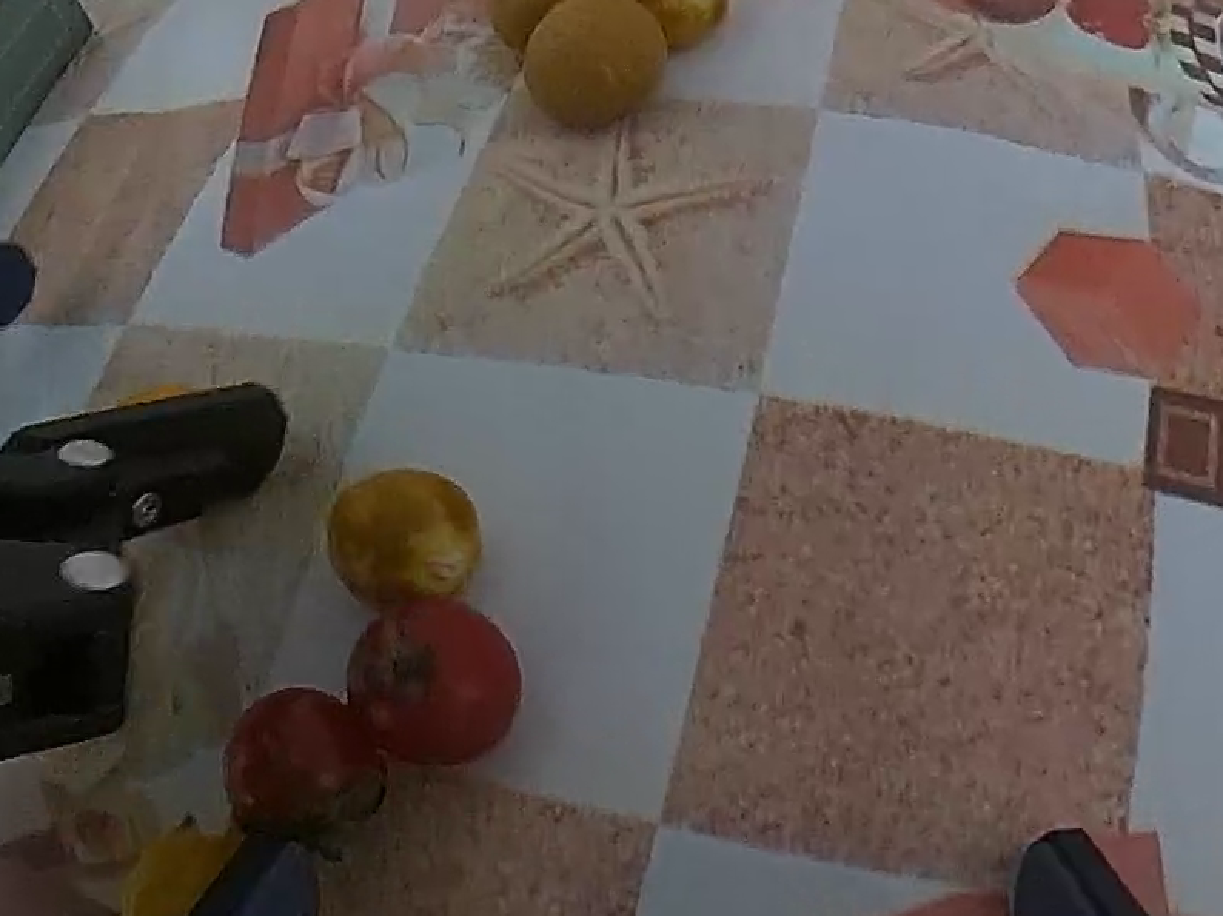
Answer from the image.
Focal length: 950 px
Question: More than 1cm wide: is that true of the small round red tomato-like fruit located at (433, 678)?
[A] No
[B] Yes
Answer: [B]

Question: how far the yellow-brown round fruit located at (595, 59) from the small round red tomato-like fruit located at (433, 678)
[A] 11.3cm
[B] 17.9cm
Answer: [A]

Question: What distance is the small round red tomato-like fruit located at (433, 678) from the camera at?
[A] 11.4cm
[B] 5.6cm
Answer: [A]

